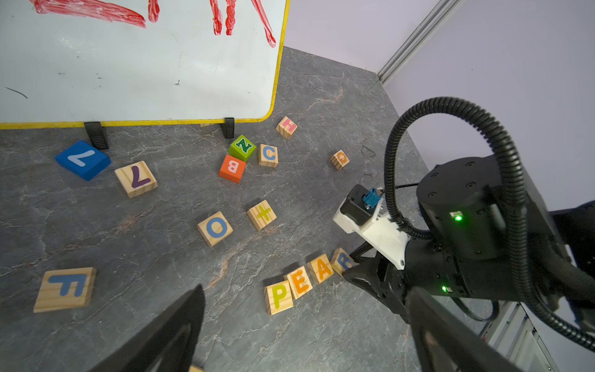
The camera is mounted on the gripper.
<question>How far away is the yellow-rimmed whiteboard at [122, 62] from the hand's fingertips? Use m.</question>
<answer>0.285 m.</answer>
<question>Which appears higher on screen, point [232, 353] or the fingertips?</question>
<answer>The fingertips.</answer>
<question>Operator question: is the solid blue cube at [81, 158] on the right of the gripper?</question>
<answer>No.</answer>
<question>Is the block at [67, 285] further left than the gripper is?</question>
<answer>Yes.</answer>
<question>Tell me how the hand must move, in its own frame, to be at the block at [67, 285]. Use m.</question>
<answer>0.204 m left / 0.069 m down / 0.063 m forward.</answer>
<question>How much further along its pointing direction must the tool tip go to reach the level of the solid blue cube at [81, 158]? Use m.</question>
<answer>0.149 m.</answer>
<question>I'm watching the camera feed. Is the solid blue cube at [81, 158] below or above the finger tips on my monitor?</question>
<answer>Above.</answer>
